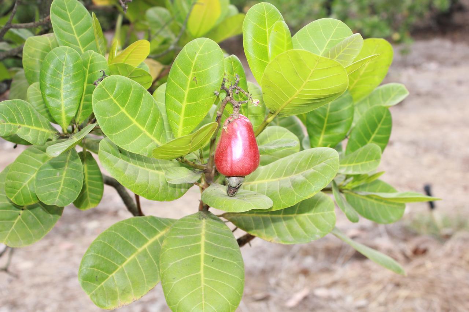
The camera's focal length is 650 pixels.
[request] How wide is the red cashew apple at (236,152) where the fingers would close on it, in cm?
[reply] Approximately 4.7 cm.
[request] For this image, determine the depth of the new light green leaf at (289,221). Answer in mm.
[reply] Roughly 819 mm from the viewpoint.
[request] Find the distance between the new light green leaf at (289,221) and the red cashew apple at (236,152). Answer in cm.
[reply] Estimated: 16.1 cm.
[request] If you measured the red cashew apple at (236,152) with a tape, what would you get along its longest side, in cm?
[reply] close to 8.9 cm
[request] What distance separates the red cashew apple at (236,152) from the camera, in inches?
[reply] Approximately 27.6 in.
